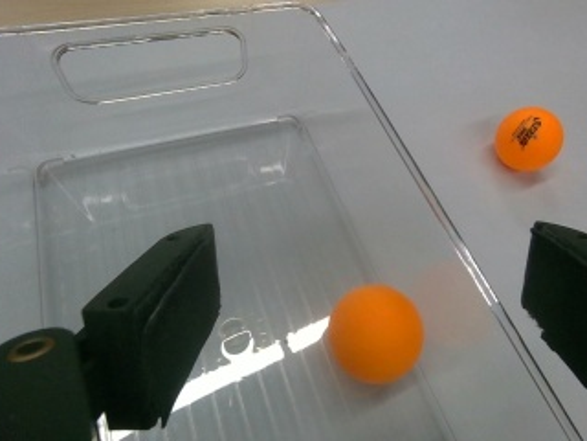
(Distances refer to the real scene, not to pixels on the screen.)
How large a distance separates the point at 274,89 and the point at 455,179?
0.446 feet

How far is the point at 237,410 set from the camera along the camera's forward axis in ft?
0.568

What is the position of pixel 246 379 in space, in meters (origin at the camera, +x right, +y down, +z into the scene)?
(-0.020, 0.071, 0.180)

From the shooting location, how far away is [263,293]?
0.200 metres

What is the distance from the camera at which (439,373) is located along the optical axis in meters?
0.185

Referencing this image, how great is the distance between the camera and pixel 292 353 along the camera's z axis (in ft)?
0.609

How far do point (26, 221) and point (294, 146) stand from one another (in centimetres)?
14.7

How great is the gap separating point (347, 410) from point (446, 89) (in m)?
0.234

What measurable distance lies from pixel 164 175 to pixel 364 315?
14.1 centimetres

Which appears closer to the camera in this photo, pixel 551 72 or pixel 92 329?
pixel 92 329

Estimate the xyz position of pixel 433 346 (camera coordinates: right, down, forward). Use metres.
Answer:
(0.070, 0.062, 0.191)

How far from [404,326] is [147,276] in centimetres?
11.1

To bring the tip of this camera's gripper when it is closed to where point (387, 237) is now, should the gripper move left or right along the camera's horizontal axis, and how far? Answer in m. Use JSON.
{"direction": "right", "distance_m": 0.033}

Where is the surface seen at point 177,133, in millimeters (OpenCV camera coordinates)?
(-70, -53, 249)

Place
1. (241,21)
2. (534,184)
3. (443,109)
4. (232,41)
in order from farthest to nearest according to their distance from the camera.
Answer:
(232,41) → (443,109) → (534,184) → (241,21)

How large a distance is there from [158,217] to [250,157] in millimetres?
63

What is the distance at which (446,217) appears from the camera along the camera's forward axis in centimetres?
23.1

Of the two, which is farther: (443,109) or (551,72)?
(551,72)

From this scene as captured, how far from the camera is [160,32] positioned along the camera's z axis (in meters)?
0.187

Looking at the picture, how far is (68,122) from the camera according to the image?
0.815 ft

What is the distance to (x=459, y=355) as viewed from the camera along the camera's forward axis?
190mm

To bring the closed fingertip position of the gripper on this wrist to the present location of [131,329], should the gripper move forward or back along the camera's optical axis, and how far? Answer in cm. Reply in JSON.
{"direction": "back", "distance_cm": 4.7}

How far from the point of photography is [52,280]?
199 mm

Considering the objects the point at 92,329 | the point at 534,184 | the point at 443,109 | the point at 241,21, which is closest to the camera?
the point at 92,329

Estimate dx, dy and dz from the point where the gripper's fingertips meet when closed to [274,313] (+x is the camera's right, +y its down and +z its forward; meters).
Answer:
(-0.030, 0.037, 0.083)

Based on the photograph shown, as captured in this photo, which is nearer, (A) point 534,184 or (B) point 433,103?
(A) point 534,184

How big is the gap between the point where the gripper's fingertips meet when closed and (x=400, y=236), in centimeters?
11.7
